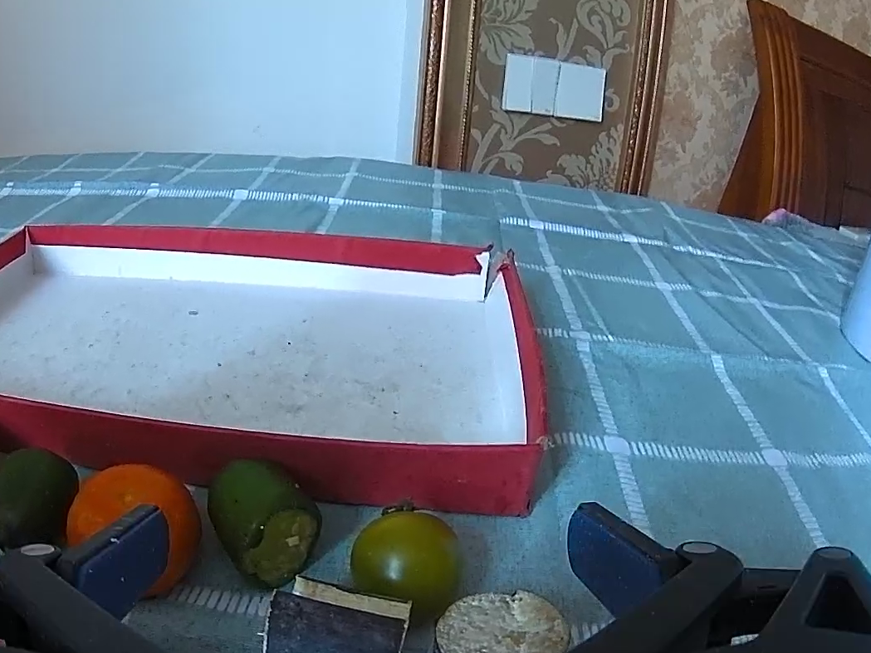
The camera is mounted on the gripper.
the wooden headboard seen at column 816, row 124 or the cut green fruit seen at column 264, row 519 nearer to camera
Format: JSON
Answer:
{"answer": "cut green fruit"}
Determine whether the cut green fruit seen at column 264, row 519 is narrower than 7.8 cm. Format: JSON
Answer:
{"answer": true}
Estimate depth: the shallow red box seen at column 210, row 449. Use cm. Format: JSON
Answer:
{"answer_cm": 21.1}
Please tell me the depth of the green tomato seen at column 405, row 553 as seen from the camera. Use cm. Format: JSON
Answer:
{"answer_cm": 17.5}
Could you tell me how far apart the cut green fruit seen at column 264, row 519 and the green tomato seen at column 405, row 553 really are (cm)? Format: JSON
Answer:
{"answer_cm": 4.3}
